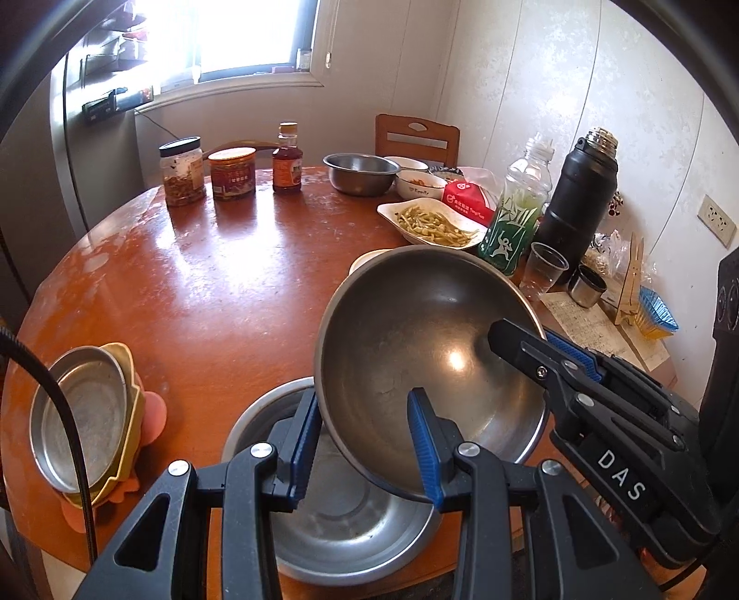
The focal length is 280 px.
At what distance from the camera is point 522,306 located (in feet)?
0.44

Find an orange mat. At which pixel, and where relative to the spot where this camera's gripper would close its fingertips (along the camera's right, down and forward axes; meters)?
(155,410), offset (-0.169, 0.036, 0.042)

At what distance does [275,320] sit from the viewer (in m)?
0.29

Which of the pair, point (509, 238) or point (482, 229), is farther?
point (482, 229)

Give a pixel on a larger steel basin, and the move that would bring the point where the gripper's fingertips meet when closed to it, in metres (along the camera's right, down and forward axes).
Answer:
[351, 526], offset (-0.011, 0.112, 0.035)

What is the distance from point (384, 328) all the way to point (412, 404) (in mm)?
44

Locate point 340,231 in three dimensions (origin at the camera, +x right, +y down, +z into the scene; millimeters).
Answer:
(-42, -148, 440)

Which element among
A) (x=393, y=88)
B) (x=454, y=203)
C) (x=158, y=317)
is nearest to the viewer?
(x=158, y=317)

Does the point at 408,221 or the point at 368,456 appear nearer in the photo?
the point at 368,456

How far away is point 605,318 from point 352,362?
1.717 feet

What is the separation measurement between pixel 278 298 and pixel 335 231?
17.8 cm

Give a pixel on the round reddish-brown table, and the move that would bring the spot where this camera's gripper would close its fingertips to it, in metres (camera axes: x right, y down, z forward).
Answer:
(208, 285), offset (-0.200, -0.081, 0.186)

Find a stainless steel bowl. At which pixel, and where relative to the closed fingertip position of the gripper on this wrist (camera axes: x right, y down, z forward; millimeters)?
(414,351), offset (25, -20, 15)

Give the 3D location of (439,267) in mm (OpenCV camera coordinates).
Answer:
(38, -28, 142)

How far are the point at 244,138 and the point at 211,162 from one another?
34.34 inches

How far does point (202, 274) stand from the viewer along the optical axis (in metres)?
0.33

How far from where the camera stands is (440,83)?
1062 mm

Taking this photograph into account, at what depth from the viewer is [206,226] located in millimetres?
414

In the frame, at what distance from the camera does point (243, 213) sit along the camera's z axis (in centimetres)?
45.5

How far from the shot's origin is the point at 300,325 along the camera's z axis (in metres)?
0.29

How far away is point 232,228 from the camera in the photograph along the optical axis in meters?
0.42

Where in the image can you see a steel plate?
[79, 410]
